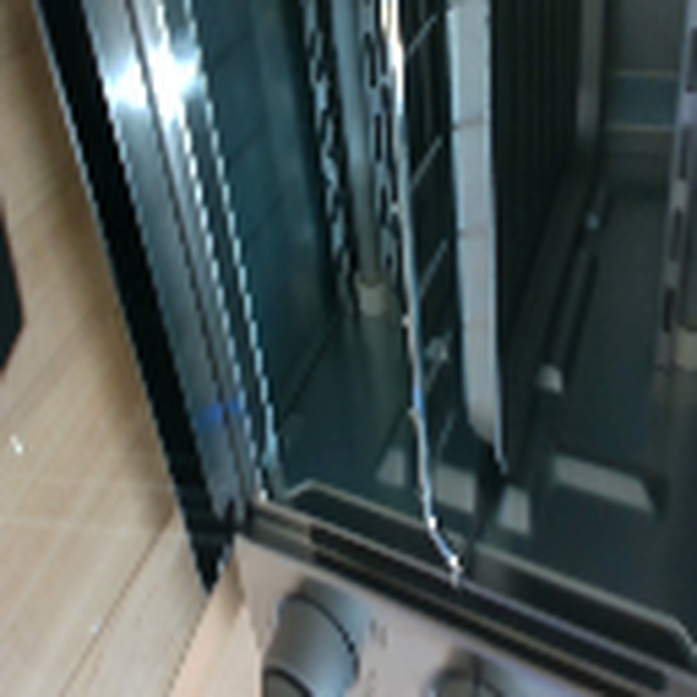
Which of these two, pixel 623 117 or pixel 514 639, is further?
pixel 623 117

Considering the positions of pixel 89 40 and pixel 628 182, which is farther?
pixel 628 182

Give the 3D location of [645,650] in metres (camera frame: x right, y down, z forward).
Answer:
(0.090, 0.070, 0.208)

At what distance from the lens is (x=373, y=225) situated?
0.304 meters

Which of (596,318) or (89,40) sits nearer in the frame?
(89,40)

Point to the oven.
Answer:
(558, 329)

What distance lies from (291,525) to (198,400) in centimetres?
5.3

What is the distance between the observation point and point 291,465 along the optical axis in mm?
264

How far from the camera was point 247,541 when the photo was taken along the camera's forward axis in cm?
25.7

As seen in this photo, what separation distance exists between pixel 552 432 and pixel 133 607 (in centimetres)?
16.2

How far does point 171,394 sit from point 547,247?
186 mm

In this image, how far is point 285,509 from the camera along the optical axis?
25.5 cm

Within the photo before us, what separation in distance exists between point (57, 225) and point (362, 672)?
6.32 inches

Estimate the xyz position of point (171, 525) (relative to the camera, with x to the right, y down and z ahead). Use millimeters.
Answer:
(-66, 50, 250)

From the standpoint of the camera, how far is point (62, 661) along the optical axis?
20.9 cm

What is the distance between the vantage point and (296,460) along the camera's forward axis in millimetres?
265

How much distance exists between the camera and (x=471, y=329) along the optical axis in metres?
0.212

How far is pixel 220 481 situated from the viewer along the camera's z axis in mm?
246
